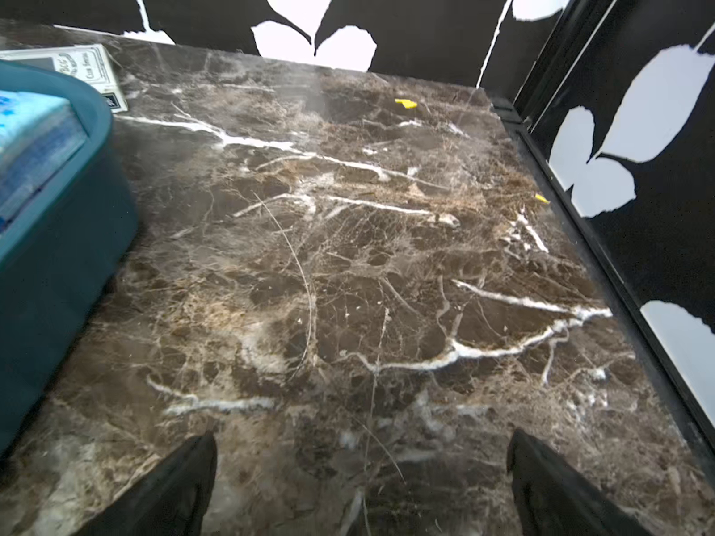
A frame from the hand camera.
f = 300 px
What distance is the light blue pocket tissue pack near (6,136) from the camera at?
around 133 millimeters
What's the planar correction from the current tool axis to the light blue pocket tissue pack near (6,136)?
157 millimeters to the left / 80 millimeters up
